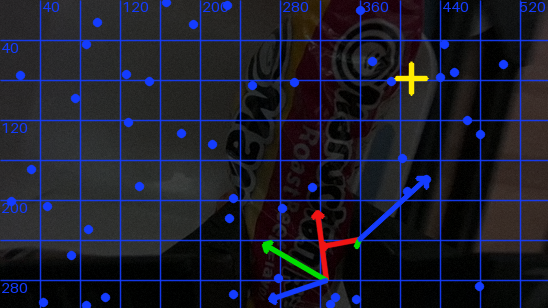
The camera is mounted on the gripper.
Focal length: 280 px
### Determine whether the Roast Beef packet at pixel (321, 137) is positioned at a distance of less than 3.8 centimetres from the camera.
nope

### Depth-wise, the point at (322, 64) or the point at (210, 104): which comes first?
the point at (322, 64)

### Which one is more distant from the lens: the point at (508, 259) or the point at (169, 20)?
the point at (169, 20)

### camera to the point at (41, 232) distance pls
16.5 centimetres

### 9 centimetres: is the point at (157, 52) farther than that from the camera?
yep

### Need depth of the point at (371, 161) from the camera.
15.4 centimetres

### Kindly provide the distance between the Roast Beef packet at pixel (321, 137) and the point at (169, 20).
14.5 centimetres

